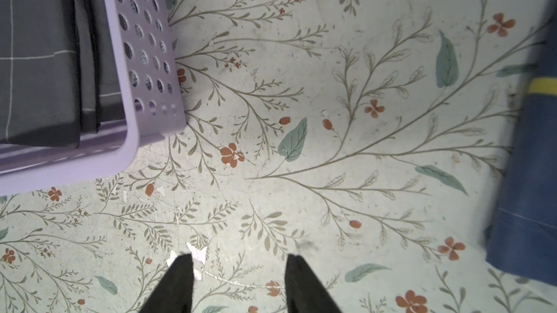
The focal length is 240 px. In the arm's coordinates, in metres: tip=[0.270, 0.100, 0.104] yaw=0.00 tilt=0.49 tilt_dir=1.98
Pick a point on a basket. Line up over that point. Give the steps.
Basket: pixel (156, 120)
Going straight down, the gripper lands at: (269, 199)
Offset right in the picture ≈ -0.060 m
Offset up in the picture ≈ 0.056 m
Picture right, in the arm's axes = (cos(yaw), sin(yaw)) = (cos(0.00), sin(0.00)) = (1.000, 0.000)
Picture up, in the arm's axes = (-sin(yaw), cos(yaw)) = (0.000, 1.000)
Move = offset right × picture right + offset up × picture up = -0.060 × (1.000, 0.000) + 0.056 × (0.000, 1.000) = (-0.060, 0.056) m
Target = tip + move = (0.270, 0.100) + (-0.060, 0.056) = (0.210, 0.156) m
Distance to move = √((-0.060)² + 0.056²) = 0.082 m
Already lined up (within 0.02 m)? 0.082 ≥ 0.02, so no
